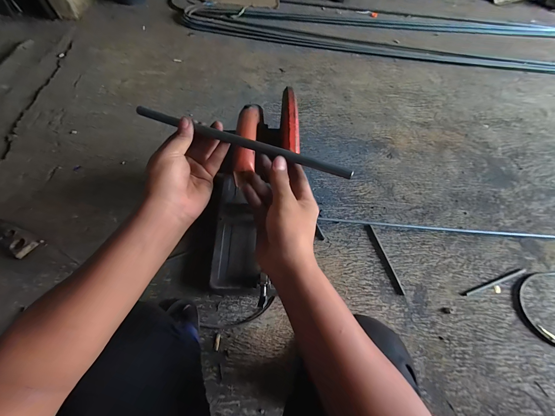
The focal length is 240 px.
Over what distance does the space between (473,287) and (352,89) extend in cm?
102.4

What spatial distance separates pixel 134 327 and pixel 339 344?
0.280 metres

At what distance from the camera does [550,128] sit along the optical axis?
1153 millimetres

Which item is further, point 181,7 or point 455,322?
point 181,7

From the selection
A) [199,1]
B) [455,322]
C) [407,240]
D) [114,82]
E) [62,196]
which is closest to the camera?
[455,322]

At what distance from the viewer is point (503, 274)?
2.637 feet

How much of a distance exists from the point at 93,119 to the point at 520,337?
5.718ft

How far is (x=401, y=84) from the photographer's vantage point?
1.285 m

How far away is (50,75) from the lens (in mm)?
1212

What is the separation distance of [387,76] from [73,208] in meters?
1.667

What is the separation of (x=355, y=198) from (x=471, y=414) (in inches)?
26.84

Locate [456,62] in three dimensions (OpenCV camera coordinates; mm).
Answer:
(1041, -849, 1407)

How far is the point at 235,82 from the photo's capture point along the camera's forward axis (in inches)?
49.48

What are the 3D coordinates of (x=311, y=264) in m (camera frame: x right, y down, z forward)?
(0.033, 0.055, 0.237)

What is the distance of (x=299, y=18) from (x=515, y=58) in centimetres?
133.4

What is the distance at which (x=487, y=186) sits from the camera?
97.7cm

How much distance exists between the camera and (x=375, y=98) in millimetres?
1228

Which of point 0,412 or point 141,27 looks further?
point 141,27

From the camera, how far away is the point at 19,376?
20.9 centimetres

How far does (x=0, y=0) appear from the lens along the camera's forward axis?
132.9 centimetres

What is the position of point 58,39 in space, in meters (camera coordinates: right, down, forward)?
(-1.149, -0.882, 1.264)

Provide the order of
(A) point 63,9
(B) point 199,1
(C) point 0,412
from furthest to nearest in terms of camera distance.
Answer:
(B) point 199,1, (A) point 63,9, (C) point 0,412

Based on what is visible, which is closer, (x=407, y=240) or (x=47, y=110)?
(x=407, y=240)
